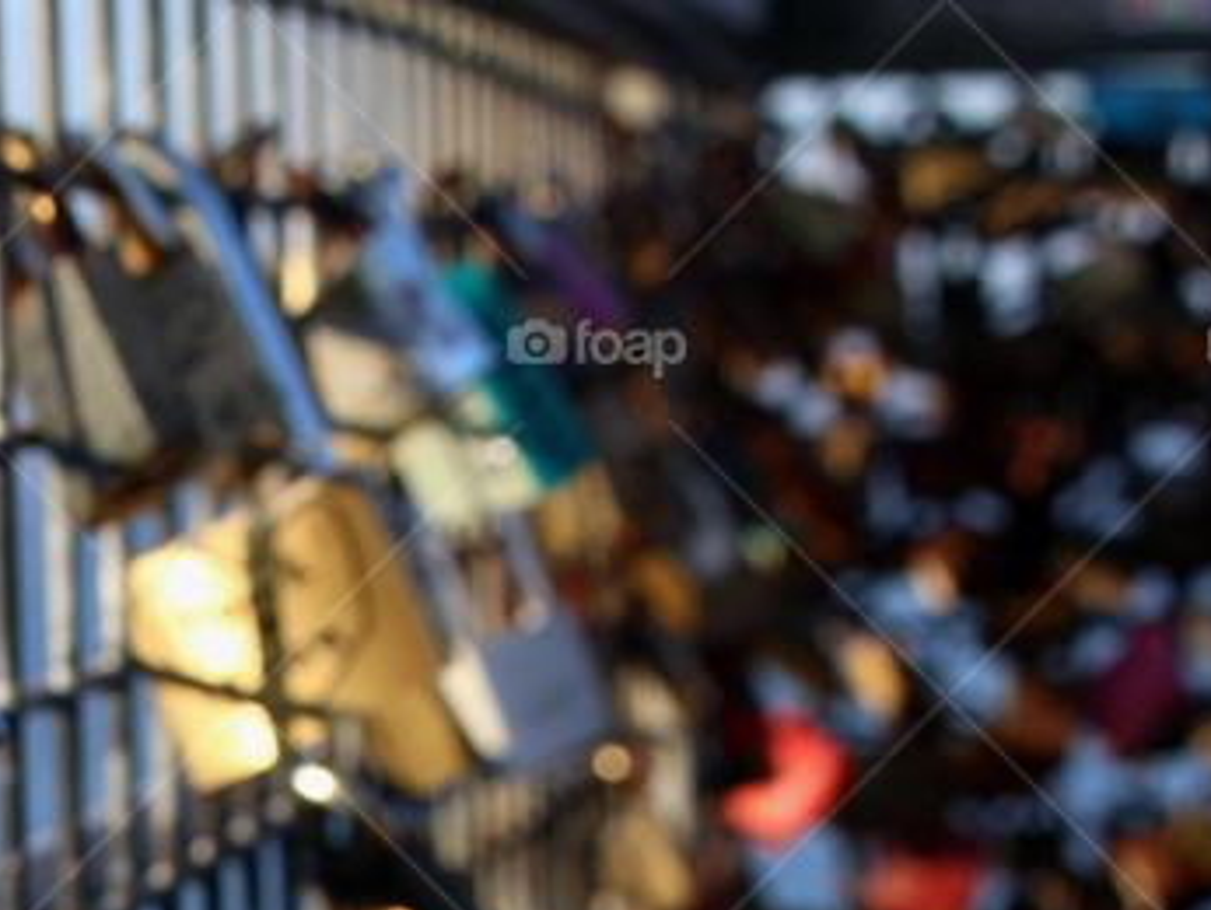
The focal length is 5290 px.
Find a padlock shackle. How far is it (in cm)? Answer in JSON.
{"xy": [239, 285], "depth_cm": 66.5}
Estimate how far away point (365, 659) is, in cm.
76.5
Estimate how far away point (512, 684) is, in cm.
89.8
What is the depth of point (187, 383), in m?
0.66
